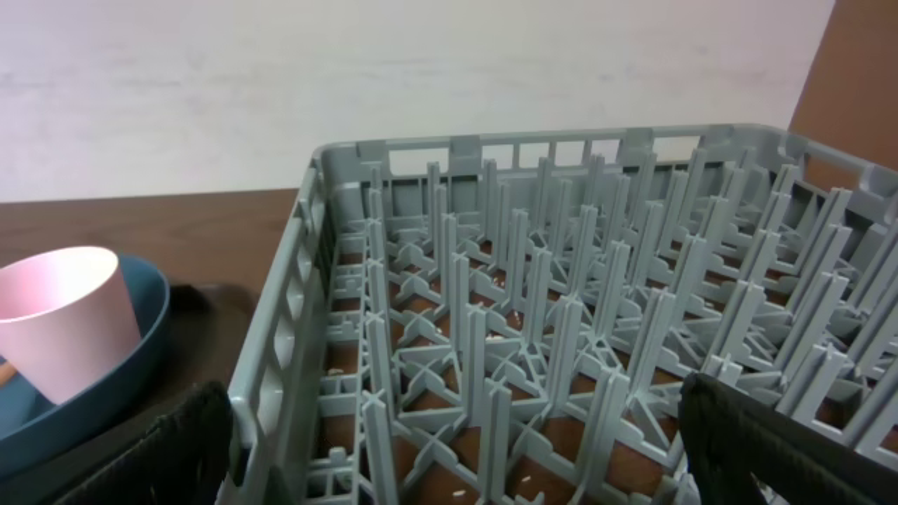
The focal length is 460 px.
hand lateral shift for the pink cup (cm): left 21.2
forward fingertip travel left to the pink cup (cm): 13.8
